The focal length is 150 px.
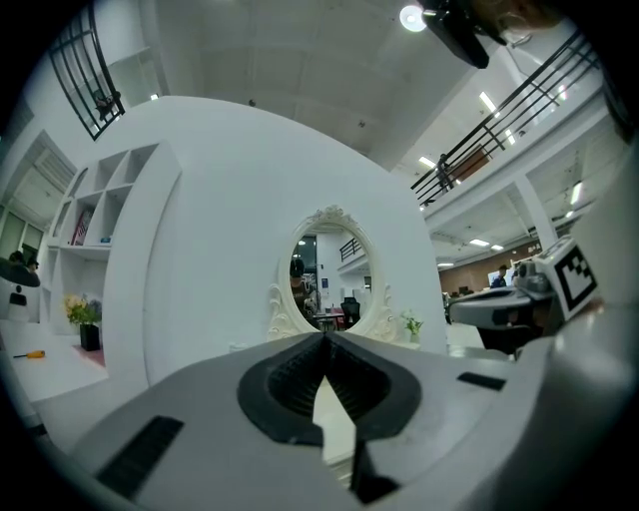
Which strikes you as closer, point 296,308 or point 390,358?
point 390,358

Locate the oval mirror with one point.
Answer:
(326,272)

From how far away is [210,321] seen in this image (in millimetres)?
543

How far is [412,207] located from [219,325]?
1.577 meters

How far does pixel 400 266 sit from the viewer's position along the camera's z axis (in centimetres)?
88.9

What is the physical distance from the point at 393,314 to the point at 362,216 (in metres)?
0.625

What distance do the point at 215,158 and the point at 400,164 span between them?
5.989 meters

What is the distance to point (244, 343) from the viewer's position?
21.90 inches

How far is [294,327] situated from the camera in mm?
603

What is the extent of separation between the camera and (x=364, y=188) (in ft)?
3.364

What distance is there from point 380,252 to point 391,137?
17.385ft

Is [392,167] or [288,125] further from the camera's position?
[392,167]

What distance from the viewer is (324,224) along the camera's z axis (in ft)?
2.668

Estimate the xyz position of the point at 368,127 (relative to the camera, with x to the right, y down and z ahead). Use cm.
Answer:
(153.4, -420.4, 386.3)

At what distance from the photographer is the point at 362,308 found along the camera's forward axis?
76.1 centimetres

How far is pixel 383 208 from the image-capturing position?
3.335ft

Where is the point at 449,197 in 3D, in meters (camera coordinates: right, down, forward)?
(2.346, -1.086, 2.148)
